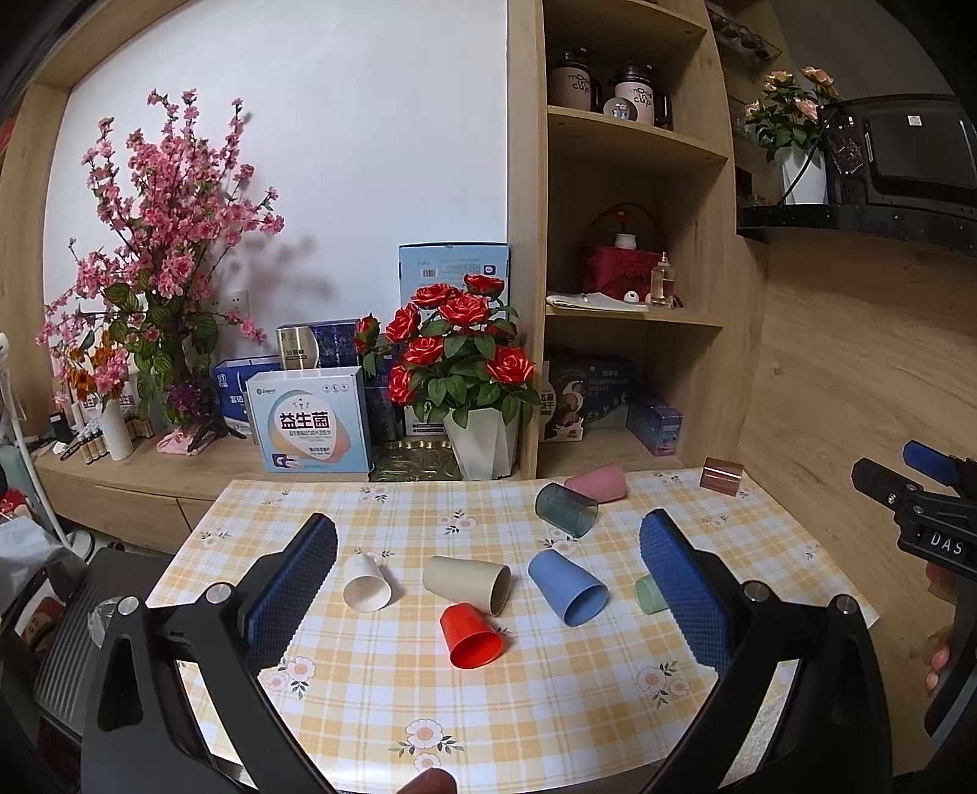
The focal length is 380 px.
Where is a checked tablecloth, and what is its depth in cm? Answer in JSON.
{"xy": [379, 684], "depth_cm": 33.7}
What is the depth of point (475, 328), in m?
0.632
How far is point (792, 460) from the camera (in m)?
0.604
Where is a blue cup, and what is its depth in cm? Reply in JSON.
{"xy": [568, 588], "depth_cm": 41.9}
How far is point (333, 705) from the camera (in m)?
0.298
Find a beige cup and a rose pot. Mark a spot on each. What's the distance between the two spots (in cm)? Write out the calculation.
Beige cup: at (468, 584), depth ≈ 43.8 cm
Rose pot: at (480, 440), depth ≈ 75.0 cm
Offset in the image plane ≈ 15.6 cm
Depth offset = 75.0 - 43.8 = 31.2 cm
Total distance = sqrt(offset in the image plane^2 + depth offset^2) = sqrt(15.6^2 + 31.2^2) = 34.9 cm
